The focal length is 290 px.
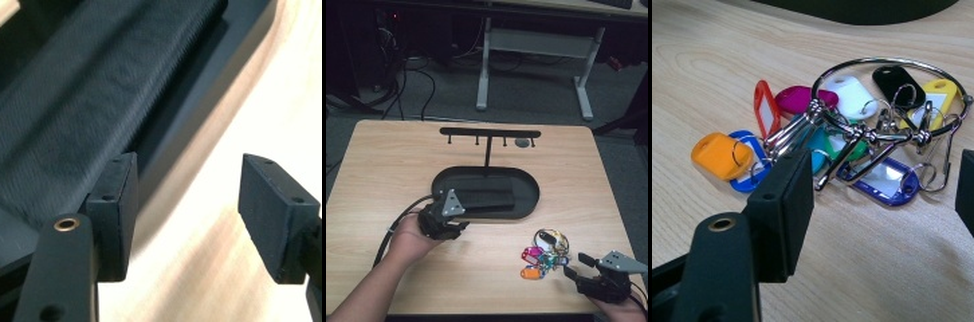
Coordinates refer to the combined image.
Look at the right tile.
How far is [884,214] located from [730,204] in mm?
75

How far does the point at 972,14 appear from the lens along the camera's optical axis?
20.3cm

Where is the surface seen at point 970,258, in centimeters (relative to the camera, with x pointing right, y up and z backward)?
(6.1, -3.8, -10.5)

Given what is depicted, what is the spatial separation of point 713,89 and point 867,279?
6.58 inches

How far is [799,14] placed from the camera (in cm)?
25.9

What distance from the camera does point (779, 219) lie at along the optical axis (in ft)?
0.23

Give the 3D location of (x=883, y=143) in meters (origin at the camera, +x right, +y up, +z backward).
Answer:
(0.030, 0.008, -0.123)

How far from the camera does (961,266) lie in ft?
0.34

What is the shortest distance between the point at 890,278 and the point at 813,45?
0.18 m

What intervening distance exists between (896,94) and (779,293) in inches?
4.12

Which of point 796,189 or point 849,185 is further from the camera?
point 849,185

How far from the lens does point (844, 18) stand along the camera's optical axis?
0.23 meters

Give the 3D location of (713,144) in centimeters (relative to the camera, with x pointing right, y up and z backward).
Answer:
(-5.4, 0.9, -17.1)

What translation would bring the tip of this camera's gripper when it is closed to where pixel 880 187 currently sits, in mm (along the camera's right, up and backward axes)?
(3, -6, -21)

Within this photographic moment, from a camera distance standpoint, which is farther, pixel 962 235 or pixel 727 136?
pixel 727 136

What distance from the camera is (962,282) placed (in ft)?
0.33

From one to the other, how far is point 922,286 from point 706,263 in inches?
3.18

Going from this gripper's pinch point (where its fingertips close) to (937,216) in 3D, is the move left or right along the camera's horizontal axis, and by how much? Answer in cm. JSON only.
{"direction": "right", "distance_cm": 2.5}

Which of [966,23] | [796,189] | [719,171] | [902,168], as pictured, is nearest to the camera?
[796,189]

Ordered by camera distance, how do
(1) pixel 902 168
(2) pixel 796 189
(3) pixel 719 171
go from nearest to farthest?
1. (2) pixel 796 189
2. (1) pixel 902 168
3. (3) pixel 719 171

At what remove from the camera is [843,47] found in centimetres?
21.3

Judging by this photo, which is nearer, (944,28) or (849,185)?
(849,185)

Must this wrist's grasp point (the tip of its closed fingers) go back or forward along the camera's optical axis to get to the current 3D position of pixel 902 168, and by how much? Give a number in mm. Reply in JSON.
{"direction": "forward", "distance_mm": 23}

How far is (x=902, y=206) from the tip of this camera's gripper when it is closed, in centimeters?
2.4

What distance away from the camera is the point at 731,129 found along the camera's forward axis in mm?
184

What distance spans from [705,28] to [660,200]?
0.593 ft

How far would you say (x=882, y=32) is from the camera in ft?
0.70
